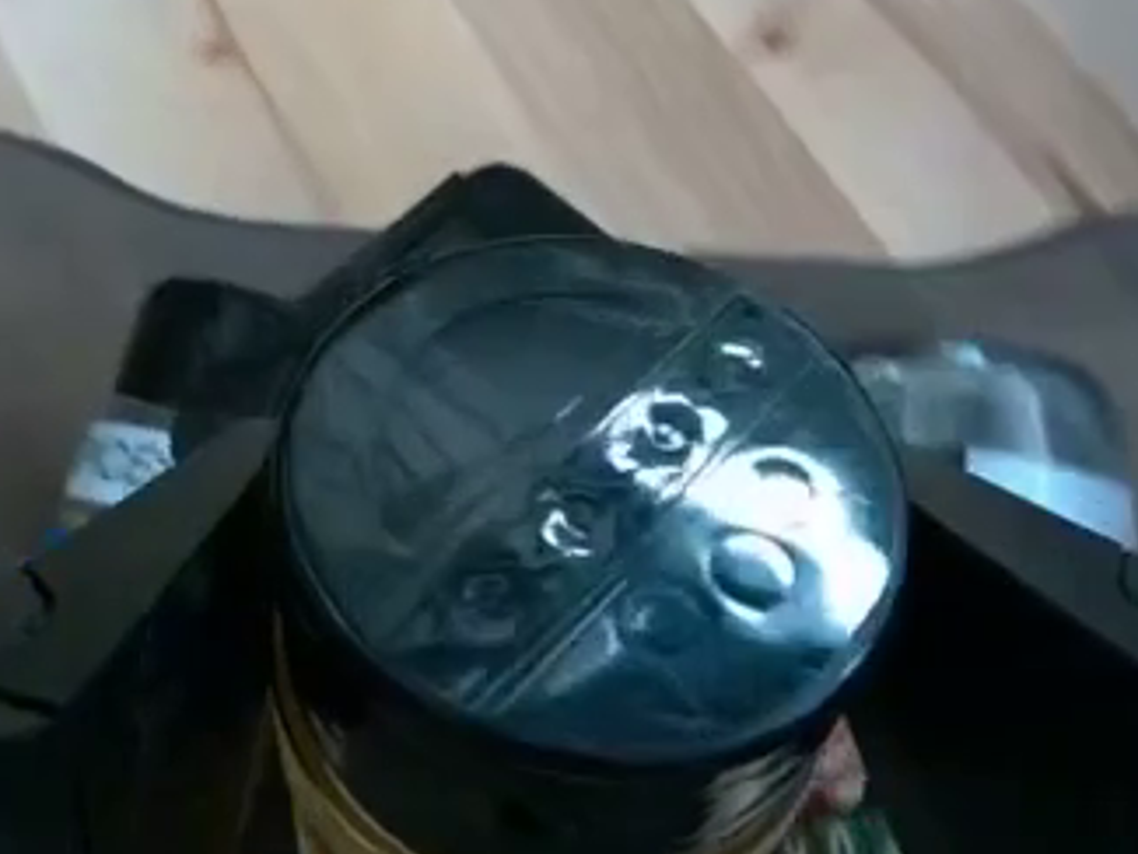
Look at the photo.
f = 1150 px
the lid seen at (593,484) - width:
4.3 centimeters.
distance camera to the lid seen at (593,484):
8.1 centimeters.
